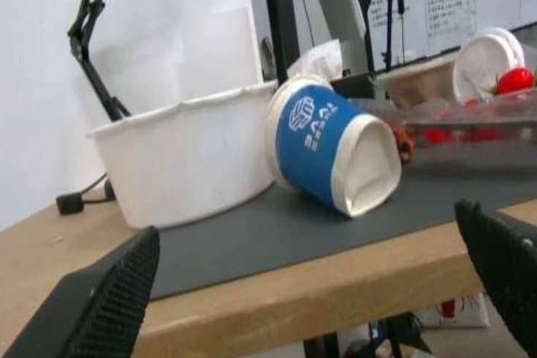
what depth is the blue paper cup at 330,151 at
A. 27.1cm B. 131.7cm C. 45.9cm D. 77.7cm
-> A.
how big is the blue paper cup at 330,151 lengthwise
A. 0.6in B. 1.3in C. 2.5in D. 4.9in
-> D.
